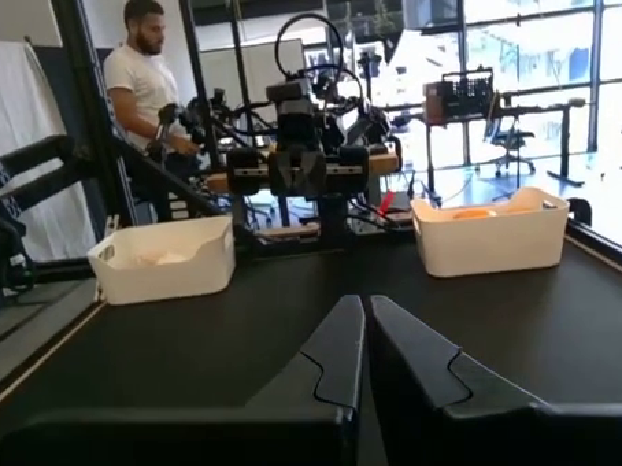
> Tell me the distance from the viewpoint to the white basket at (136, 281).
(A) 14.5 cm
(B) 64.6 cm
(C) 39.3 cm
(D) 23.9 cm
B
